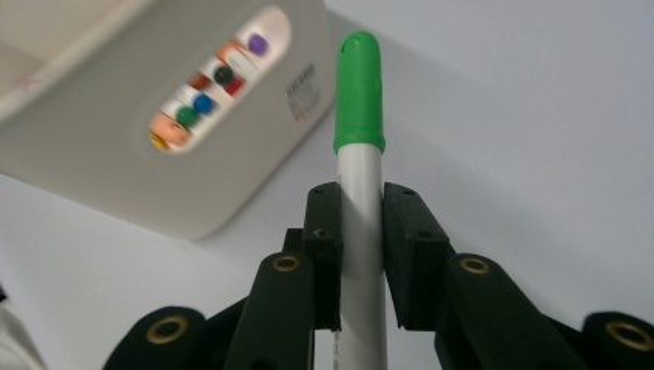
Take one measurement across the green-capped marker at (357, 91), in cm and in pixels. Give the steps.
Actual span ≈ 1.7 cm
Edge pixels: (336, 92), (381, 90)
Span in the image = √((381 − 336)² + (92 − 90)²) = 45 px
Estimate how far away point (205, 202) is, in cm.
19.3
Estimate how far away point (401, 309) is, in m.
0.079
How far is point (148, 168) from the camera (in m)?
0.145
